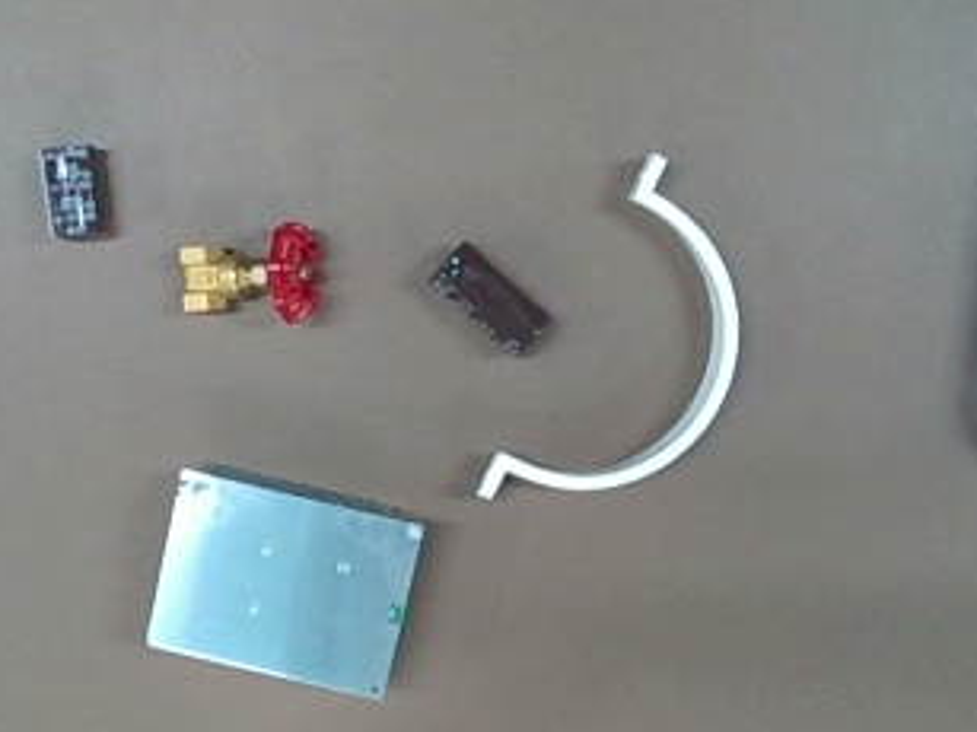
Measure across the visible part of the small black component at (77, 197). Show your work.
Physical span ≈ 5.0 cm
Edges: (72, 144), (82, 238)
Span in the image = √((82 - 72)² + (238 - 144)²) = 95 px
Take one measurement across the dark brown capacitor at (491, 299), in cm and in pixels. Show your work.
Physical span ≈ 6.6 cm
Edges: (444, 260), (541, 342)
Span in the image = √((541 - 444)² + (342 - 260)²) = 127 px
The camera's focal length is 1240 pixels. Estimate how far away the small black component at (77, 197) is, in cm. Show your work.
Distance from the camera = focal length · physical span / span in the image = 1240 · 5.0 / 95 = 65.3 cm
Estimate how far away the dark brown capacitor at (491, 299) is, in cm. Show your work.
Distance from the camera = focal length · physical span / span in the image = 1240 · 6.6 / 127 = 64.4 cm
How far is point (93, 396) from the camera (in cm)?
68.0
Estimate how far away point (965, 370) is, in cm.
65.5
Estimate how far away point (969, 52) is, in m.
0.635
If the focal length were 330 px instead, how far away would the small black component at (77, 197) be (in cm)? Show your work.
Distance from the camera = focal length · physical span / span in the image = 330 · 5.0 / 95 = 17.4 cm
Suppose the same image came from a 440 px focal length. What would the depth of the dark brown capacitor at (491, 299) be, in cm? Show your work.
Distance from the camera = focal length · physical span / span in the image = 440 · 6.6 / 127 = 22.9 cm
